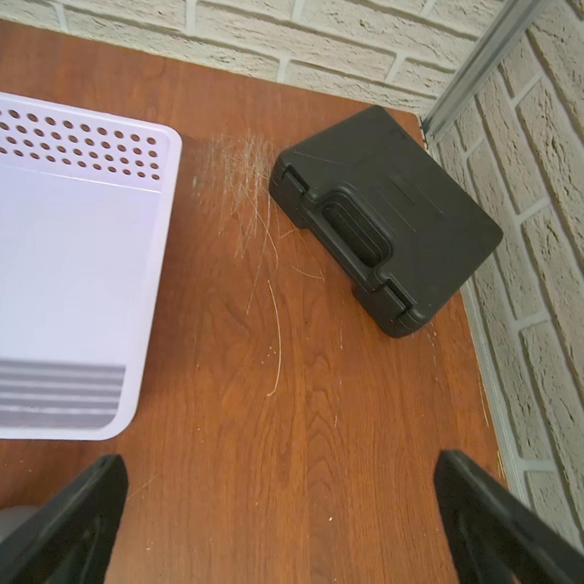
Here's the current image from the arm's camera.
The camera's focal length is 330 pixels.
<question>In your own frame, how far and which ways do you need to move to touch the black case at pixel column 358, row 185 (m)? Roughly is fine. Reply in plain English.</question>
<answer>Along the gripper's own axes, the black case at pixel column 358, row 185 is offset from the fingertips by 0.08 meters right, 0.02 meters up and 0.30 meters forward.</answer>
